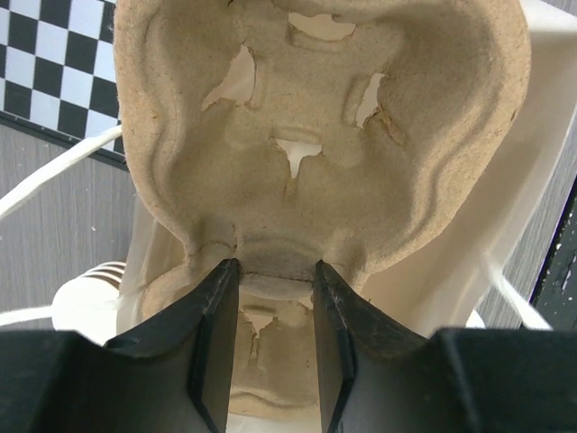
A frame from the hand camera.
Query: Would you say the surface at (9, 104) lies more than 0.7 m from where the camera is?
A) No B) Yes
Result: A) No
Query: So how far away from us is the surface at (180, 147) in this picture?
A) 0.117 m B) 0.063 m C) 0.214 m D) 0.035 m
Result: A) 0.117 m
Query: What is the distance between the camera and the surface at (165, 130)?
A) 0.557 m B) 0.110 m C) 0.324 m D) 0.188 m
Result: B) 0.110 m
